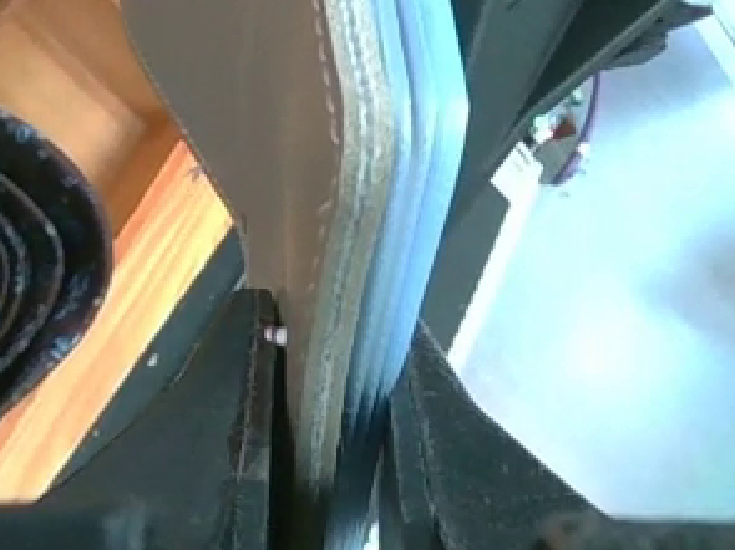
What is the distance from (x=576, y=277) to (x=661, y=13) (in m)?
0.507

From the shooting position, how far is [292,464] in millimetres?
104

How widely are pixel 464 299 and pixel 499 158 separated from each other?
0.438 meters

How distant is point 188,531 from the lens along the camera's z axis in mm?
73

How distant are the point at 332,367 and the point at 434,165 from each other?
0.92 inches

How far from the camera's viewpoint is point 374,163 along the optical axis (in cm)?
10.1

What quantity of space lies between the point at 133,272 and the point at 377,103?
1.215 feet

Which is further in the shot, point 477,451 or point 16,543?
point 477,451

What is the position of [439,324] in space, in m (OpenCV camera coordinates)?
(0.039, 0.026, 0.587)

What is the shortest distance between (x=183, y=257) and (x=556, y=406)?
0.270 metres

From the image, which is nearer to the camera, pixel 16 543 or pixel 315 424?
pixel 16 543

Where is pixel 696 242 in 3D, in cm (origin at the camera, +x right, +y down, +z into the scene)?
(24.6, -2.5, 81.3)

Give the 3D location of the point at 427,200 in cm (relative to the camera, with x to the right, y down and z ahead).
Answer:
(0.6, -0.7, 10.6)

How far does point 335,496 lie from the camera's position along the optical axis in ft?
0.373

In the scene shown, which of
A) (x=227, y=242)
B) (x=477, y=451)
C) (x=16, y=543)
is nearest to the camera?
(x=16, y=543)

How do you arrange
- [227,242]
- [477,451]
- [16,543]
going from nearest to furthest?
[16,543] → [477,451] → [227,242]

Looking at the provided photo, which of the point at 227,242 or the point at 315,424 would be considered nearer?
the point at 315,424

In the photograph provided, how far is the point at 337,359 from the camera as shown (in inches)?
4.36

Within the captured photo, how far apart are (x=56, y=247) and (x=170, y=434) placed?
0.292m

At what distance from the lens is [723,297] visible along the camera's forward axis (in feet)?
2.705

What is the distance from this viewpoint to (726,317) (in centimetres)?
82.1

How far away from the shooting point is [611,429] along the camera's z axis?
0.682 meters

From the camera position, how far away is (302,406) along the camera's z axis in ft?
0.365
